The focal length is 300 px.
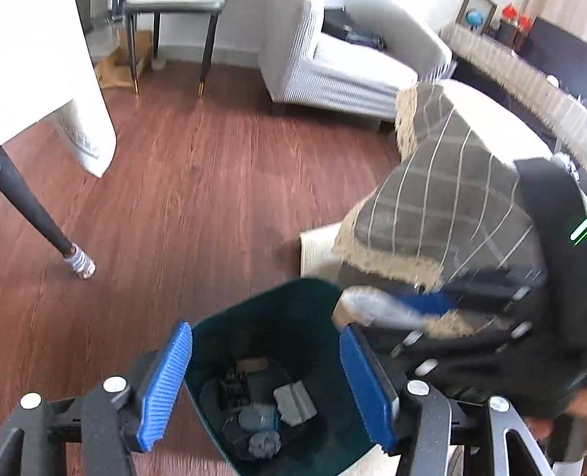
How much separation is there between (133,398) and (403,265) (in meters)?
0.334

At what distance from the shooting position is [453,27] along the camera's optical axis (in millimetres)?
1276

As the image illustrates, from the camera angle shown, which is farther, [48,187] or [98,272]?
[48,187]

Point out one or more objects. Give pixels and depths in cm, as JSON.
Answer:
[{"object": "side table", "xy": [173, 4], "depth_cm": 81.8}, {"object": "grey armchair", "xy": [345, 68], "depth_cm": 96.6}, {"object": "dark teal trash bin", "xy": [305, 312], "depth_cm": 42.2}]

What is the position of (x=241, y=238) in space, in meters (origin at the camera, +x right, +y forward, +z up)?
(-0.129, 0.743, -0.001)

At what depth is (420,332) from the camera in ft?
0.474

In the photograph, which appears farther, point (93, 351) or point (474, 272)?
point (93, 351)

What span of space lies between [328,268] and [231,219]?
0.282 meters

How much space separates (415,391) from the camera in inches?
2.69

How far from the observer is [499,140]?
262mm

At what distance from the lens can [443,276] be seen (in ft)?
0.913

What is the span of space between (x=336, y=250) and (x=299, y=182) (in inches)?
21.93

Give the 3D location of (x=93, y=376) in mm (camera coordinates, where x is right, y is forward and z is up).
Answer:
(-377, 437, -265)

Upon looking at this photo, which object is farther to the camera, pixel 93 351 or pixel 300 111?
pixel 300 111

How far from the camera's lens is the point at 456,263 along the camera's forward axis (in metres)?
0.265

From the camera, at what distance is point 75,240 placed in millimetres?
598

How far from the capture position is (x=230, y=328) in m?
0.371

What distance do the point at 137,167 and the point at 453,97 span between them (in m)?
0.831
